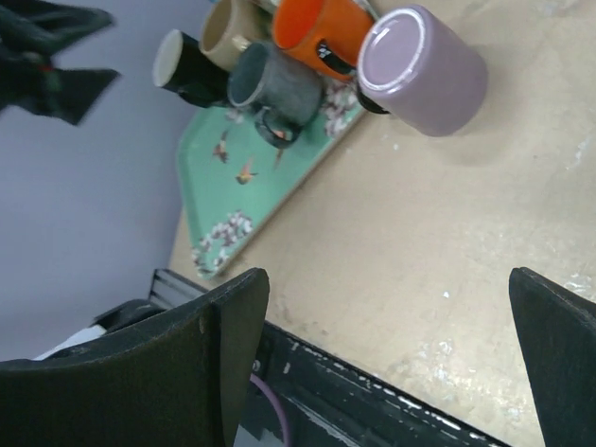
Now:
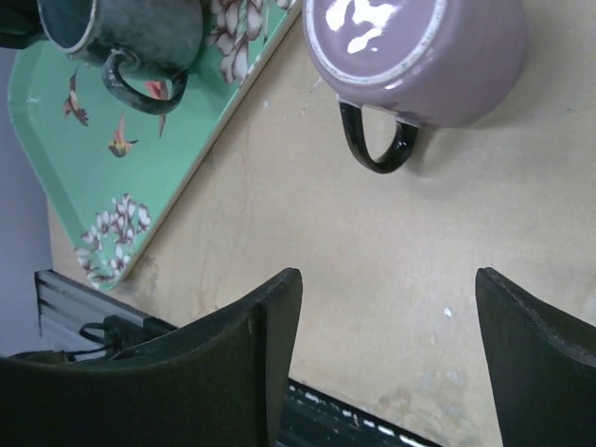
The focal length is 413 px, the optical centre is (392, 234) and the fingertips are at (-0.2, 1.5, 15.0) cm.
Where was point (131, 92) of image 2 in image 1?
[269, 131]
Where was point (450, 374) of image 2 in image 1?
[442, 344]
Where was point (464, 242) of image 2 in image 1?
[464, 243]
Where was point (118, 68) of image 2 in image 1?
[265, 117]
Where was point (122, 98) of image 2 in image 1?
[263, 134]
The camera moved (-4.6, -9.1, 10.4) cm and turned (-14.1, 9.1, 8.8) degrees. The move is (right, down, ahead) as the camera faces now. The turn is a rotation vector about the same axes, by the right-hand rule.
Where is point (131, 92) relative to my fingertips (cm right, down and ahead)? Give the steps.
Match in image 1: (269, 131)
Lens distortion: small
Without the rotation = (269, 131) rotated by (14.1, -9.1, -8.8) degrees = (151, 32)
Parallax in y = 32 - 92 = -60 px
Pixels from centre = 32 - 234 = -202 px
Depth = (focal length * move down - pixels from centre * move ahead) / parallax = (413 * (-9.1) - (-202) * 10.4) / (-60) = (-3758.3 - (-2100.8)) / (-60) = -1657.5 / (-60) = 27.6 cm
Right of the camera ≈ -17.7 cm
Down from the camera ≈ -9.7 cm
Offset = (right, down, depth) - fingertips = (-17.7, -9.7, 27.6) - (-0.2, 1.5, 15.0) = (-17.5, -11.2, 12.6) cm
Would closing now pinch that exact spot? no
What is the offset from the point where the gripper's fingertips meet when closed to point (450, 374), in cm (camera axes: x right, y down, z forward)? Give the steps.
Match in image 1: (442, 344)
Lens distortion: small
Without the rotation = (442, 344) rotated by (14.1, -9.1, -8.8) degrees = (383, 236)
Parallax in y = 236 - 374 = -138 px
Pixels from centre = 236 - 234 = 2 px
Depth = (focal length * move down - pixels from centre * move ahead) / parallax = (413 * (-9.1) - 2 * 10.4) / (-138) = (-3758.3 - 20.8) / (-138) = -3779.1 / (-138) = 27.4 cm
Right of the camera = (x - centre x) * depth / focal length = (450 - 392) * 27.4 / 413 = 3.8 cm
Down from the camera = (y - centre y) * depth / focal length = (374 - 234) * 27.4 / 413 = 9.3 cm
Offset = (right, down, depth) - fingertips = (3.8, 9.3, 27.4) - (-0.2, 1.5, 15.0) = (4.0, 7.8, 12.4) cm
Would closing now pinch that exact spot? no
